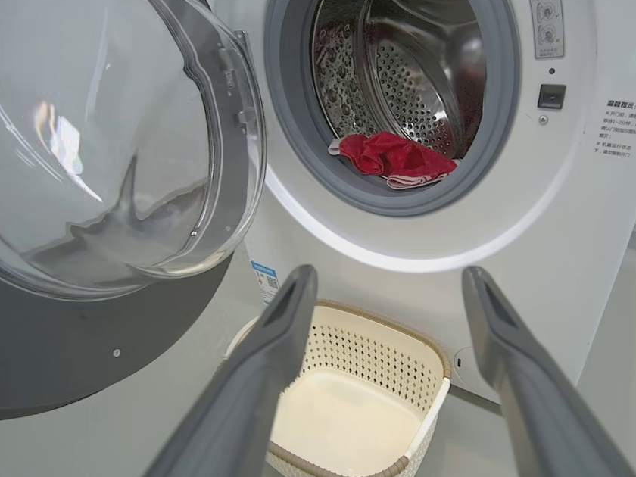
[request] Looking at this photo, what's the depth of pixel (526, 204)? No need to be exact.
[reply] Roughly 0.37 m.
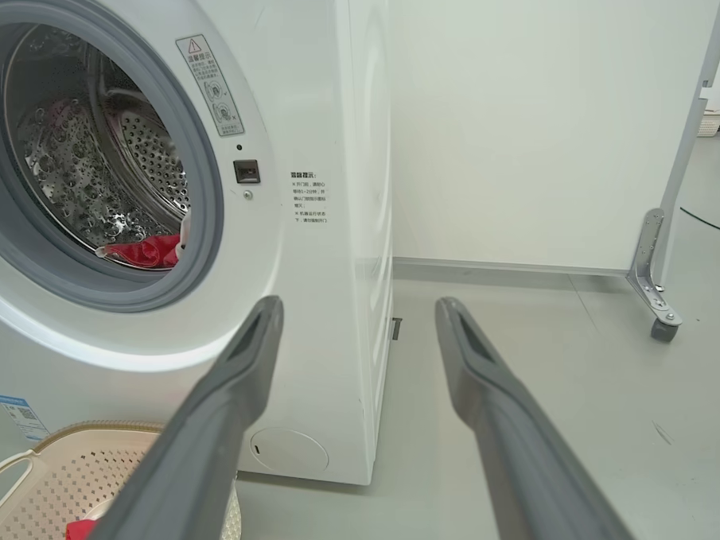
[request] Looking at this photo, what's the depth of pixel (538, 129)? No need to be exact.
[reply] Roughly 0.81 m.
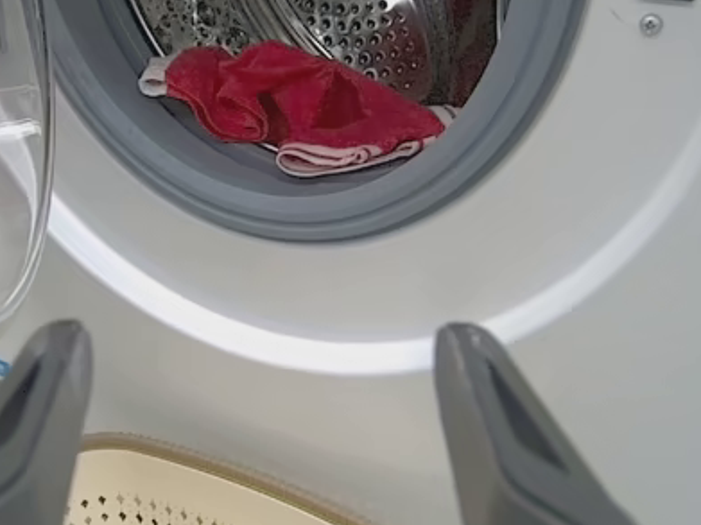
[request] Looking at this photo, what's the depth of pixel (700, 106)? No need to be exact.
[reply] Roughly 0.39 m.
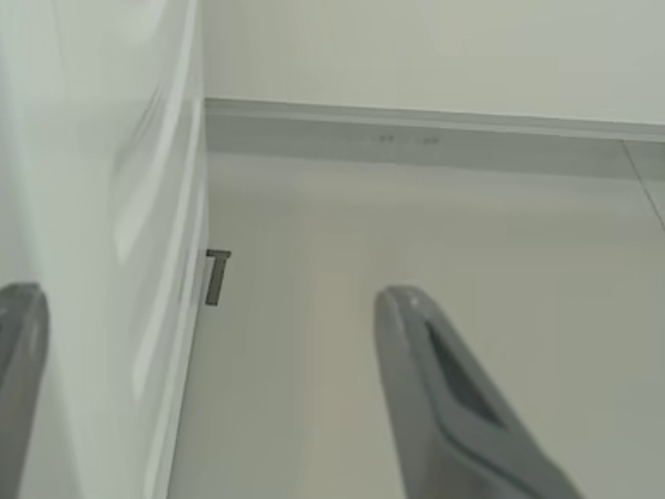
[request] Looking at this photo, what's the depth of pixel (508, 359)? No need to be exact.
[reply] Roughly 0.74 m.
